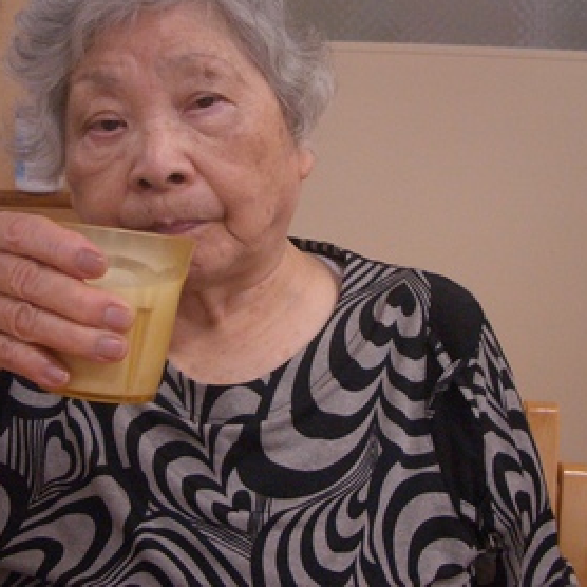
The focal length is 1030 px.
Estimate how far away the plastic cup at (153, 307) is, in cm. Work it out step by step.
Edge pixels: (133, 230), (113, 404)
Real span ≈ 8.6 cm
Span in the image = √((133 − 113)² + (404 − 230)²) = 175 px
Depth = focal length × real span / span in the image = 1030 × 8.6 / 175 = 50.6 cm
